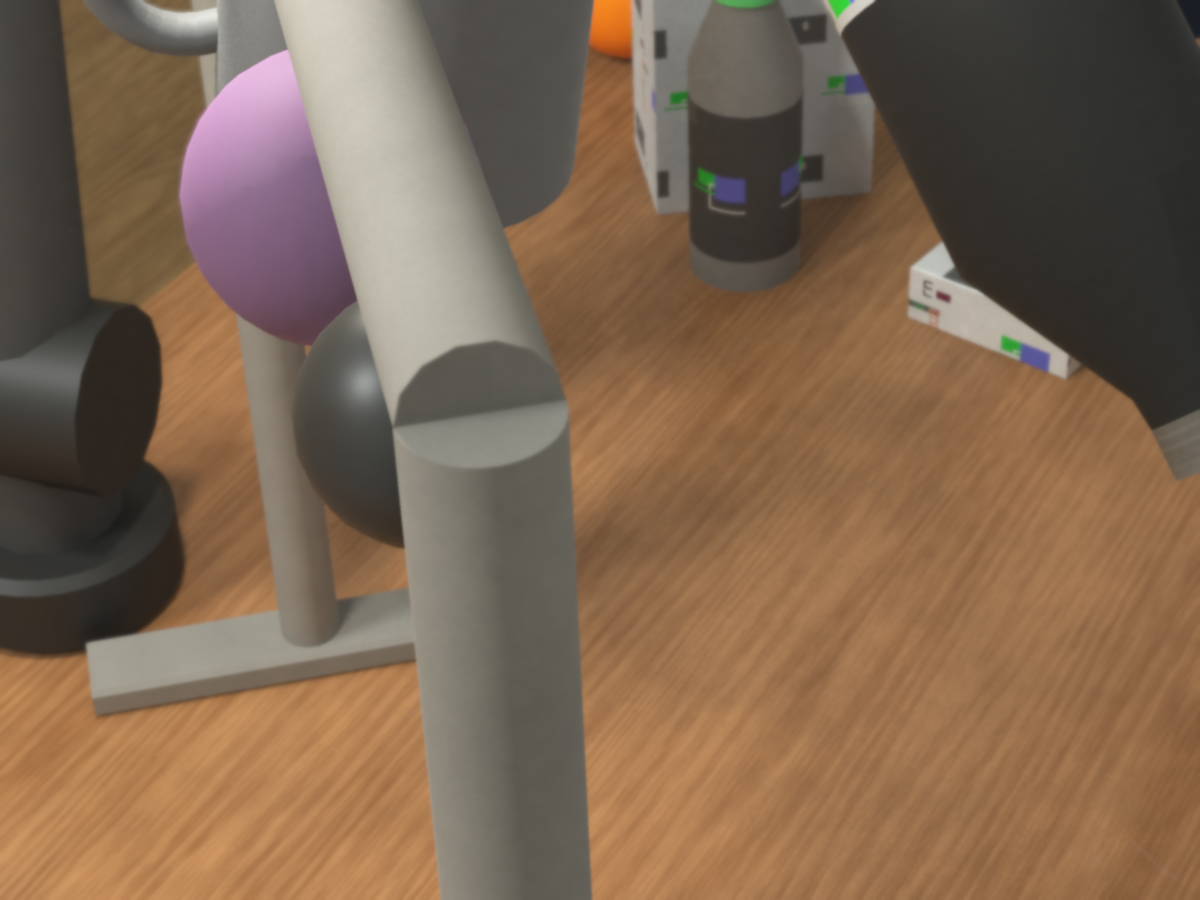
Along the camera's viewing axis, point (676, 743) is 89 cm out.
The distance of point (375, 421) from point (676, 743) is about 54 cm.
Point (50, 21) appears at a camera distance of 83 cm.
